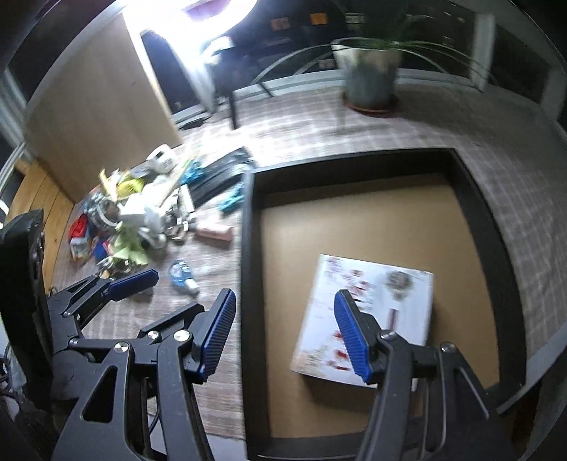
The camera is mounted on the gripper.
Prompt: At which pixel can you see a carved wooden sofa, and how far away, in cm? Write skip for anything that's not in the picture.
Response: skip

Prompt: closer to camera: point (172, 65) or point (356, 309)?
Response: Point (356, 309)

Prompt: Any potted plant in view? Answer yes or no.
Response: Yes

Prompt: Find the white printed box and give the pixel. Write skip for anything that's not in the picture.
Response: (390, 294)

